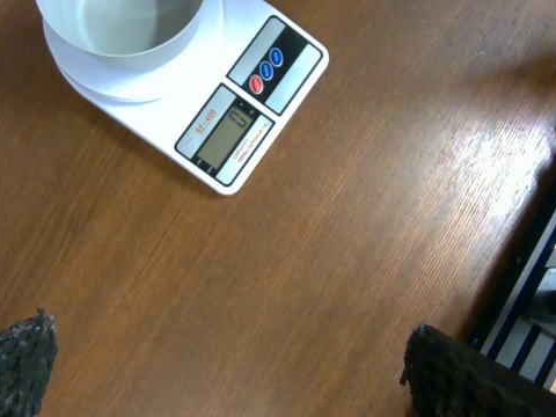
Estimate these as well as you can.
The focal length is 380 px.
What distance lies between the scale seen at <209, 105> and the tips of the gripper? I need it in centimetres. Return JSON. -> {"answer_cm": 24.2}
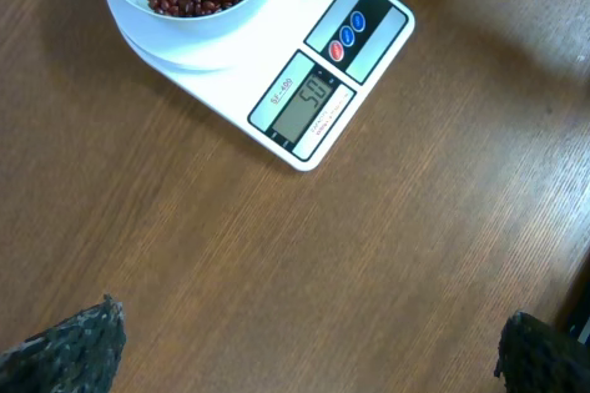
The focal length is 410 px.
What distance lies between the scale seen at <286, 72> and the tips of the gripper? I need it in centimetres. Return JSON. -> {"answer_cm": 24.2}
